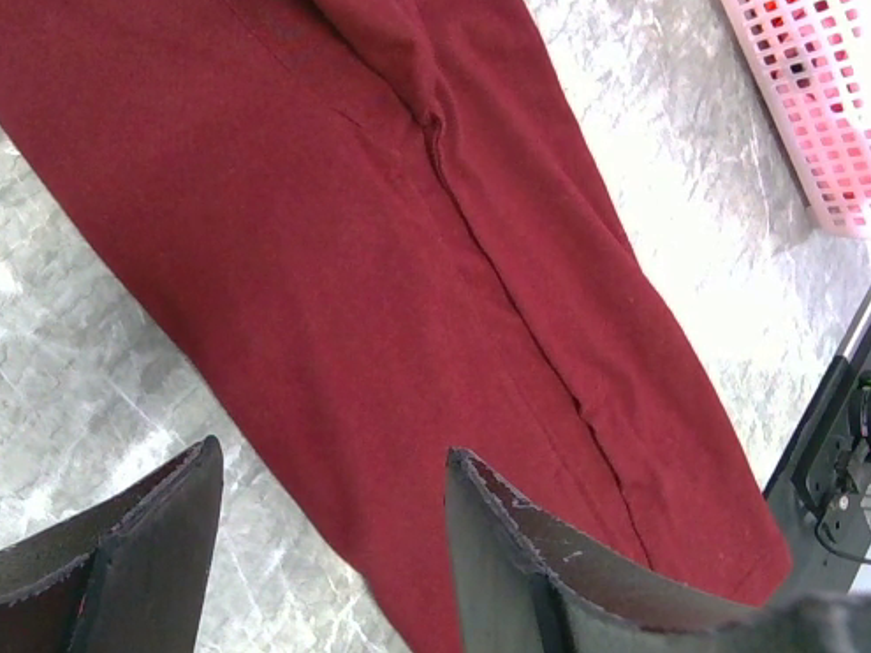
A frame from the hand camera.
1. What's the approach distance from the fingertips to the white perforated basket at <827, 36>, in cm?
Looks like 32.4 centimeters.
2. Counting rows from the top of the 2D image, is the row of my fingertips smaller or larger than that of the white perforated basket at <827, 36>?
The row number is larger for the fingertips.
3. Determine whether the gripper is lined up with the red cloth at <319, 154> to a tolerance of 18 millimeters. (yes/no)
no
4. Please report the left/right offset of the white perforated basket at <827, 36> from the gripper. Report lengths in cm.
It comes to 27.2 centimeters to the right.
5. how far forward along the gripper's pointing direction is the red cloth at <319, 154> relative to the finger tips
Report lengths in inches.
The red cloth at <319, 154> is 6.8 inches ahead.
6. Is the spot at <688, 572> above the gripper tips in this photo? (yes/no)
No.
